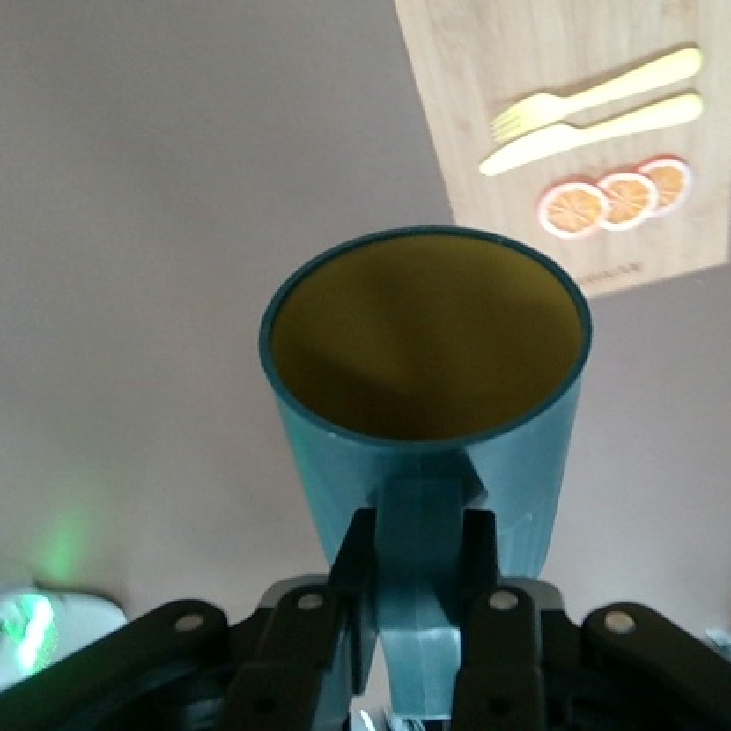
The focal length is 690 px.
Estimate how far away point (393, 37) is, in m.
0.471
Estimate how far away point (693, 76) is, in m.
0.502
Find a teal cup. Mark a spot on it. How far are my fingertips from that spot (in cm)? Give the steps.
Where the fingertips would meet: pixel (422, 575), depth ≈ 16.4 cm
Teal cup: pixel (421, 349), depth ≈ 20.6 cm
Forward = object depth - fingertip depth = 20.6 - 16.4 = 4.2 cm
Right of the fingertips ≈ -0.3 cm
Down from the fingertips ≈ -5.3 cm
Total distance = √(forward² + right² + down²) = √(4.2² + (-0.3)² + (-5.3)²) = 6.8 cm
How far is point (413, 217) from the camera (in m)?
0.578
